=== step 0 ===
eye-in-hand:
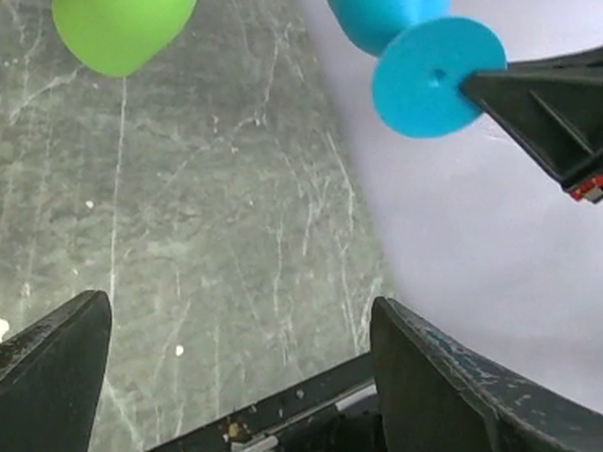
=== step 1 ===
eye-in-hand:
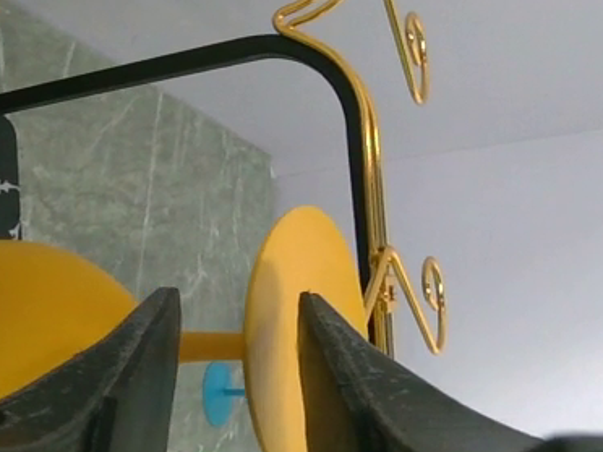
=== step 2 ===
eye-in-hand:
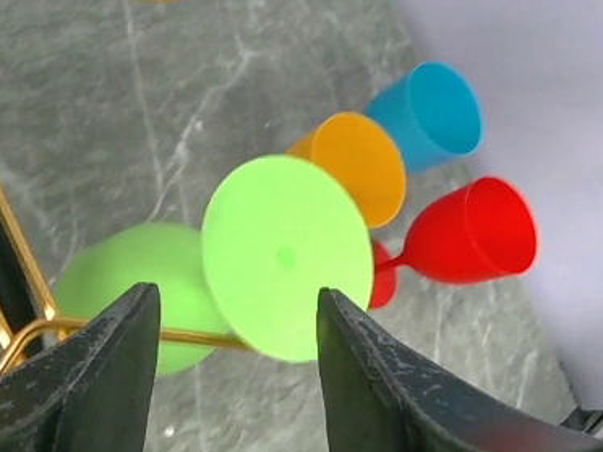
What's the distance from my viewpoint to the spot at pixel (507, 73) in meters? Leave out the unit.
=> 0.764
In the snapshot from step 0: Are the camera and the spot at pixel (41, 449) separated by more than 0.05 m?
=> Yes.
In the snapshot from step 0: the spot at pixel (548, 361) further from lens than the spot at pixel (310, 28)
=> No.
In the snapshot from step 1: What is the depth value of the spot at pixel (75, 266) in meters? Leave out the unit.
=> 0.203
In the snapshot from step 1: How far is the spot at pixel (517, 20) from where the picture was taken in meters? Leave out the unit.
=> 0.583
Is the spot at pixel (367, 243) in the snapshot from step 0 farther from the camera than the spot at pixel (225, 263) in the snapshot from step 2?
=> Yes.
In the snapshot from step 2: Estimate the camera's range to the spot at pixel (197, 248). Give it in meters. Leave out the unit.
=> 0.283
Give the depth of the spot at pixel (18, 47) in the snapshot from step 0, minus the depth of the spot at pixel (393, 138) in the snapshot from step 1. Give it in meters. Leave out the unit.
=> -0.322
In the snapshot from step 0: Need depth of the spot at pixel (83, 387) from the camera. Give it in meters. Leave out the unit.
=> 0.121
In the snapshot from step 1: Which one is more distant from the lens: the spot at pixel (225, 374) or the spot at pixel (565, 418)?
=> spot at pixel (565, 418)
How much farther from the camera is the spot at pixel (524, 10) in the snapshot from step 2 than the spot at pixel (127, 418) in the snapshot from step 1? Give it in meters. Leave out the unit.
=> 0.639
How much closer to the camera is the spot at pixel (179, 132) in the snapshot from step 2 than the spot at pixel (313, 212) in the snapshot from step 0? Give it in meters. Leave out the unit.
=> 0.279
